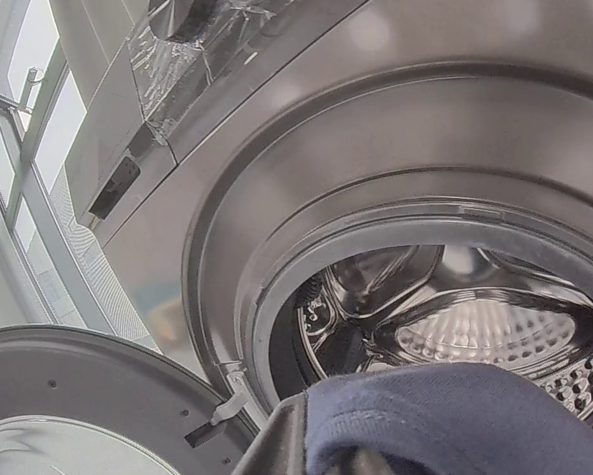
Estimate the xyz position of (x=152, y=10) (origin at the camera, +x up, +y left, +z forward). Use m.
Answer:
(0.148, 0.096, 0.179)

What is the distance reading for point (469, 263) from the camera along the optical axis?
17.40 inches

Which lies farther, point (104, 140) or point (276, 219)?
point (104, 140)

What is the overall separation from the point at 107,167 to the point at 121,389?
0.205 metres

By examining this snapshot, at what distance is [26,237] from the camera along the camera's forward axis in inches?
103.48

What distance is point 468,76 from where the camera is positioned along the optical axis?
0.129 metres

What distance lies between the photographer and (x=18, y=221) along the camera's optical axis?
263.0 centimetres

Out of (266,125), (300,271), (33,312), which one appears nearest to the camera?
(266,125)

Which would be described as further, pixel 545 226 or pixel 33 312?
pixel 33 312

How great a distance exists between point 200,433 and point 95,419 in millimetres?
101

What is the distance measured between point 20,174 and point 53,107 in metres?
0.910

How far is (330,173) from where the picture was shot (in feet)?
0.623

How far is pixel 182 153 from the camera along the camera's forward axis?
9.00 inches

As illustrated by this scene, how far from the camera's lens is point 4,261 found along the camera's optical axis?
8.815 feet

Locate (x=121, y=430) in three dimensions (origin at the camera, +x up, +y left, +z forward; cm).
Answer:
(-18.3, 16.6, 26.7)

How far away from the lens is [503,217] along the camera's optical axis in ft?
0.471

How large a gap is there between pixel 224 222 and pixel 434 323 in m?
0.416

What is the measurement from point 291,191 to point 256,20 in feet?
0.340

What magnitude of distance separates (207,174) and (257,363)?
0.170 metres

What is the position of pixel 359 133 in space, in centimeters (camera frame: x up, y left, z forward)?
(5.6, -3.4, 17.0)

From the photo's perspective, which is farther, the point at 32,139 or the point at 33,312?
the point at 33,312

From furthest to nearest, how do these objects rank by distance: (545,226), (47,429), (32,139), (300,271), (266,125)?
(32,139), (47,429), (300,271), (266,125), (545,226)

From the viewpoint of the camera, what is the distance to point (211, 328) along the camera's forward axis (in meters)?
0.312
